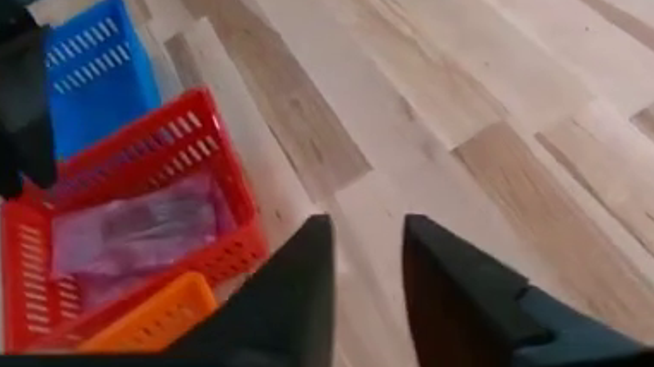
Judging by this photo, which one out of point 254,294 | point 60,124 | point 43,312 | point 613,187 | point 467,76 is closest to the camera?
point 254,294

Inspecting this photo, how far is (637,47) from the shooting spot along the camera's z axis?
33.5 cm

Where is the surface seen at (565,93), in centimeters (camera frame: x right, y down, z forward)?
(14.4, -5.5, 33.4)

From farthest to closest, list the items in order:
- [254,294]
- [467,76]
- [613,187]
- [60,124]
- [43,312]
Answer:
[60,124], [467,76], [43,312], [613,187], [254,294]

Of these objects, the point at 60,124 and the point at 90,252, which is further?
the point at 60,124

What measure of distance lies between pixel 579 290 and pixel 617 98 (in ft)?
0.394

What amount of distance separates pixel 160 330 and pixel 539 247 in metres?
0.202

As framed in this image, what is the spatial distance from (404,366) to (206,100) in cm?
18.9

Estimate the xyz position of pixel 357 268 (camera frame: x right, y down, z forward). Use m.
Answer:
(0.017, 0.048, 0.321)

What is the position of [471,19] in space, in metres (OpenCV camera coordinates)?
(0.102, -0.116, 0.387)

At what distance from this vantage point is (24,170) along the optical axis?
0.269m

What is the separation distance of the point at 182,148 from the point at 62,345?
138 millimetres

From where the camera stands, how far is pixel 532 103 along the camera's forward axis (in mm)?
338

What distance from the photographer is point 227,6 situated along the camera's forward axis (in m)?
0.482

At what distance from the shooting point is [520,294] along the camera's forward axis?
7.3 centimetres

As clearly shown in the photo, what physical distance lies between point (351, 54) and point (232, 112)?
0.098m

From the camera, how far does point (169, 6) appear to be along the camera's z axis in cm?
50.9

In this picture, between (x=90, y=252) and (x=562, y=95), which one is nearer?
(x=562, y=95)

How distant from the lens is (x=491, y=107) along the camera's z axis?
0.346 m

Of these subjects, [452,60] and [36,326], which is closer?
[36,326]

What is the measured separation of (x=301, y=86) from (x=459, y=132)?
0.124m

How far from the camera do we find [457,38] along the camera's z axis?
0.382 metres

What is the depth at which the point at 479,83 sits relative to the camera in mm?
358
